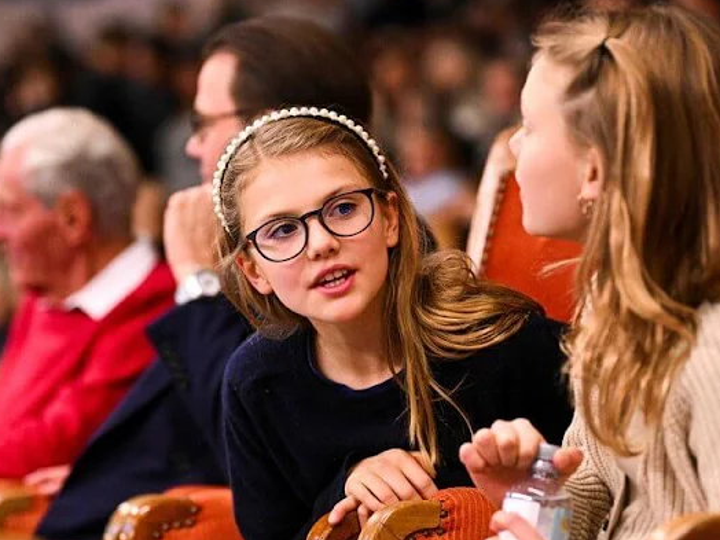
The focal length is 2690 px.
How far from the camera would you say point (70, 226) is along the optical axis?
550 cm

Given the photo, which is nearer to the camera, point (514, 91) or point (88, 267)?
point (88, 267)

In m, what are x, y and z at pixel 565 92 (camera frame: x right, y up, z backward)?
(0.22, 0.19, -2.86)

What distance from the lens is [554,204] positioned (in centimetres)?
289

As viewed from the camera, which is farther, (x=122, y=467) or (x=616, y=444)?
(x=122, y=467)

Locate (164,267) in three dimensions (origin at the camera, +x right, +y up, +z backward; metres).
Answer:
(-0.39, 0.01, -5.36)

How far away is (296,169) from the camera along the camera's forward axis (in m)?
3.32

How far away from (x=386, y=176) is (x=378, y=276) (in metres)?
0.22

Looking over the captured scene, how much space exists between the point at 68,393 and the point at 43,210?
0.46 meters

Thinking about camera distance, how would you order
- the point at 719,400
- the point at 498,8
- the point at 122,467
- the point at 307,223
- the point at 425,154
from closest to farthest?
the point at 719,400 < the point at 307,223 < the point at 122,467 < the point at 425,154 < the point at 498,8

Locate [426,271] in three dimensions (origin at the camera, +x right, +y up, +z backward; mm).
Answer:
(86, -2, -3460)

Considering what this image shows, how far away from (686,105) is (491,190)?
4.90ft

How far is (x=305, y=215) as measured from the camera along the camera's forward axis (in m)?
3.27

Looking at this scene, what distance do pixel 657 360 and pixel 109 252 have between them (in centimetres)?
299

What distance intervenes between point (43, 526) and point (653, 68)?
226 cm

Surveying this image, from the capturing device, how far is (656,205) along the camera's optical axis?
106 inches

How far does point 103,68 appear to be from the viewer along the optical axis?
46.3 ft

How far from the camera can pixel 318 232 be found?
3.23 metres

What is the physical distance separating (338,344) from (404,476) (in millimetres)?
296

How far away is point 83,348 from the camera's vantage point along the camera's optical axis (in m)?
5.32

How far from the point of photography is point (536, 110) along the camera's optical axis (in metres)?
2.92

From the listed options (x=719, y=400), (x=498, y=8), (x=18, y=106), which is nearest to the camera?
(x=719, y=400)

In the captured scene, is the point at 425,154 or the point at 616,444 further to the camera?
the point at 425,154
